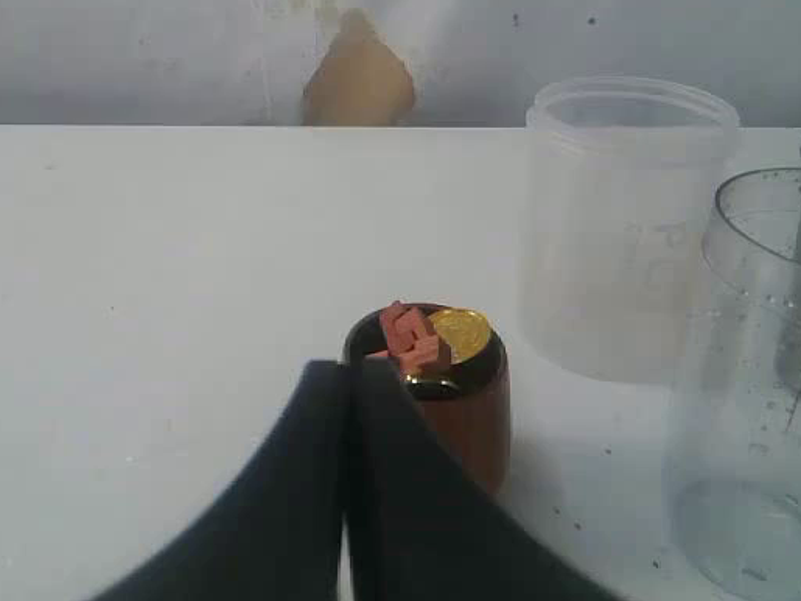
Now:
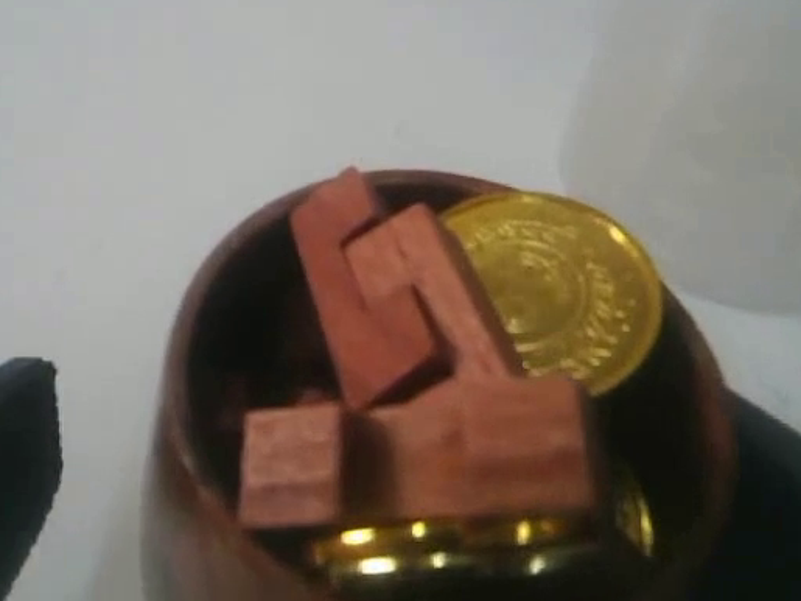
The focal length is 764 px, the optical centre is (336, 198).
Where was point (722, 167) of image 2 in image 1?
[572, 309]
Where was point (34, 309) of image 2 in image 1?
[260, 394]
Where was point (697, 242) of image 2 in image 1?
[574, 348]
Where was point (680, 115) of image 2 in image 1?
[551, 287]
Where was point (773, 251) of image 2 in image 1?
[607, 349]
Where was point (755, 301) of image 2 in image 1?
[610, 377]
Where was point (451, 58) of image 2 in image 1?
[460, 263]
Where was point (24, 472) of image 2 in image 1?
on the gripper
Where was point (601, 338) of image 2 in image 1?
[464, 352]
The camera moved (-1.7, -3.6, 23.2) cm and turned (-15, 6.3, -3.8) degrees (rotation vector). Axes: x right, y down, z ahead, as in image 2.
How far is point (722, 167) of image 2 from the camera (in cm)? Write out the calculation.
Match in image 1: (572, 309)
Lens distortion: small
With the camera's turn undone = (572, 309) rotated by (15, -6.3, 3.8) degrees = (480, 120)
Disparity in x = 480 - 722 = -242 px
Pixels from centre = 480 - 336 = 144 px
Depth = (focal length * move right - pixels from centre * move ahead) / disparity = (764 * (-1.7) - 144 * 23.2) / (-242) = (-1298.8 - 3340.8) / (-242) = -4639.6 / (-242) = 19.2 cm
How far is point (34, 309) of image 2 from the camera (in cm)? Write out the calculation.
Match in image 1: (260, 394)
Lens distortion: small
With the camera's turn undone = (260, 394) rotated by (15, -6.3, 3.8) degrees = (171, 183)
Disparity in x = 171 - 34 = 137 px
Pixels from centre = 171 - 336 = -165 px
Depth = (focal length * move right - pixels from centre * move ahead) / disparity = (764 * (-1.7) - (-165) * 23.2) / 137 = (-1298.8 - (-3828)) / 137 = 2529.2 / 137 = 18.5 cm
